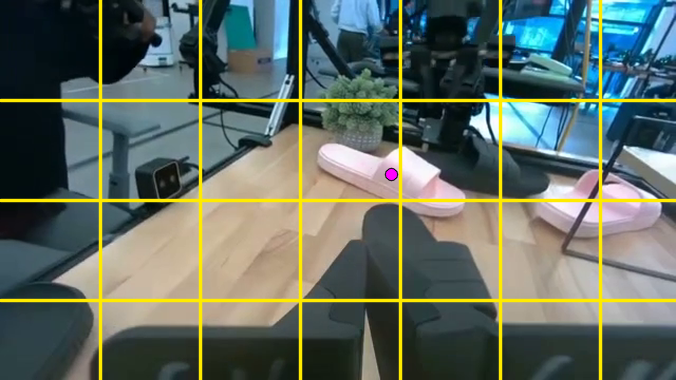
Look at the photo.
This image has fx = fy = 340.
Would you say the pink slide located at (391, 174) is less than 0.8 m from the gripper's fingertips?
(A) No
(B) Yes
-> (B) Yes
